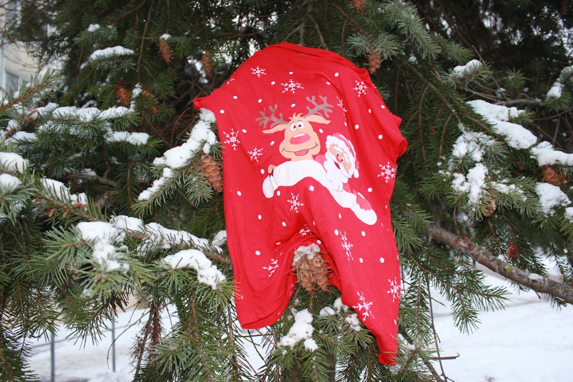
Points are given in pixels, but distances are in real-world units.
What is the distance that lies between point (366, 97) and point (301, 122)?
0.81ft

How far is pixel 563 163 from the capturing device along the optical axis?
40.9 inches

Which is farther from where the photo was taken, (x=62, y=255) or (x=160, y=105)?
(x=160, y=105)

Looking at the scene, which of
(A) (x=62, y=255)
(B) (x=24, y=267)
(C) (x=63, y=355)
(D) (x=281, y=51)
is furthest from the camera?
(C) (x=63, y=355)

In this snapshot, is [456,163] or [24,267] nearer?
[24,267]

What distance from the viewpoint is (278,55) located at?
3.81 ft

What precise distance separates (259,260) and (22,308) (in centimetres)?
49

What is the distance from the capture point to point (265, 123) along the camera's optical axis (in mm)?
1004

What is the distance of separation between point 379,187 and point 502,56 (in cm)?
126

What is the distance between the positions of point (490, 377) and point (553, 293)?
2.41m

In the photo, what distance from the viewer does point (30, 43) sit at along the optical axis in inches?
72.1

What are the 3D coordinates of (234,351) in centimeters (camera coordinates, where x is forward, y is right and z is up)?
(71, -10, -29)

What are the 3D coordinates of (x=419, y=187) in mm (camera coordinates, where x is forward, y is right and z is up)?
(1251, 426, 11)

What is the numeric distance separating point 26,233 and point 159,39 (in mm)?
715

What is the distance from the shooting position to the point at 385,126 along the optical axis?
1.06 meters

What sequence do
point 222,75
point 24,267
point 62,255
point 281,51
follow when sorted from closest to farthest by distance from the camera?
point 62,255 < point 24,267 < point 281,51 < point 222,75

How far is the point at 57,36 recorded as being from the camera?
173cm

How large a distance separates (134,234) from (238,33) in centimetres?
102

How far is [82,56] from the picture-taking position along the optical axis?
68.2 inches

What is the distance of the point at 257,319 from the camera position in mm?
836

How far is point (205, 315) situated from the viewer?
769 millimetres

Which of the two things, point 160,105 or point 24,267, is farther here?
point 160,105

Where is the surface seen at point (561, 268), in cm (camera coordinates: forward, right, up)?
(129, 91, -26)
